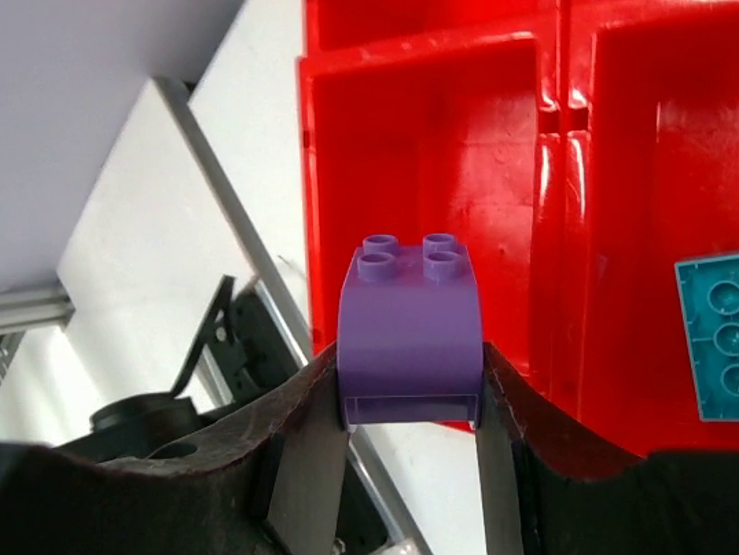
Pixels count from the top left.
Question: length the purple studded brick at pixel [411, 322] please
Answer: 4.9 centimeters.

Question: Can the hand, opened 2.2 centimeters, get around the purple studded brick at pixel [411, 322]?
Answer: No.

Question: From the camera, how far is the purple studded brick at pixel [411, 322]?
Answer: 12.5 centimeters.

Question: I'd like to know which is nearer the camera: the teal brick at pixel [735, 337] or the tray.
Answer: The teal brick.

